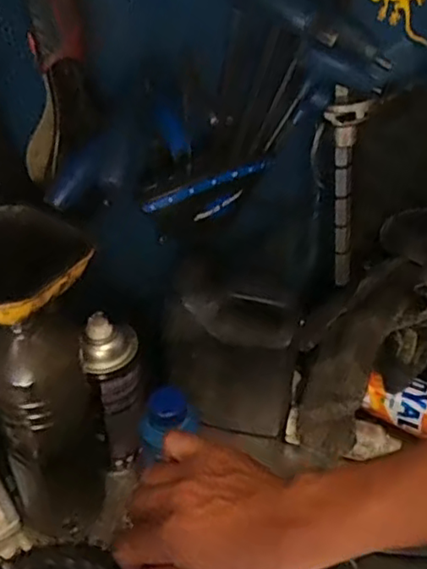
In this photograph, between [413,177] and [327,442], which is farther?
[413,177]

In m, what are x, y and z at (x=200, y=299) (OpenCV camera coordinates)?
(-0.011, 0.014, 0.569)

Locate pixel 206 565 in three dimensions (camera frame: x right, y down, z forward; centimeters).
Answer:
(-0.4, 18.1, 40.4)

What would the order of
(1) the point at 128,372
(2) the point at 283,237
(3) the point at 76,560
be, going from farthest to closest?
(2) the point at 283,237
(1) the point at 128,372
(3) the point at 76,560

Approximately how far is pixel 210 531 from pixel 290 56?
35.4cm

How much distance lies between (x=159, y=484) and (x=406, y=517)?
170 millimetres

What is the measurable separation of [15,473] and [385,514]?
30.1 cm

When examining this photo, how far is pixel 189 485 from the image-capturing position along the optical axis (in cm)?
42.1

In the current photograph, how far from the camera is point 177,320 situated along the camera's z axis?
0.583m

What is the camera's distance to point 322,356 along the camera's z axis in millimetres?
647

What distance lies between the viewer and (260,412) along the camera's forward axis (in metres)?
0.645

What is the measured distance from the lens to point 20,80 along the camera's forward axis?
41.7 centimetres

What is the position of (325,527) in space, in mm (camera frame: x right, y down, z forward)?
(73, 157, 401)

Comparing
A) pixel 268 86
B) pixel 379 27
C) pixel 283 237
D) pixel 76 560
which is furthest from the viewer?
pixel 283 237

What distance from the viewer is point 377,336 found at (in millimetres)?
642

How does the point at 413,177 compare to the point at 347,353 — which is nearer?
the point at 347,353

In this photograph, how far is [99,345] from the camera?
535 millimetres

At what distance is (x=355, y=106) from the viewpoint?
53.7cm

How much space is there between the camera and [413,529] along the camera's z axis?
1.326 feet

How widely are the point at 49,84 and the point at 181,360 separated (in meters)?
0.300

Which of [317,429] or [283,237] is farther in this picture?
[283,237]

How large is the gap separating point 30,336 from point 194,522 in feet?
0.556

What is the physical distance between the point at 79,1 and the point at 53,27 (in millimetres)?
29
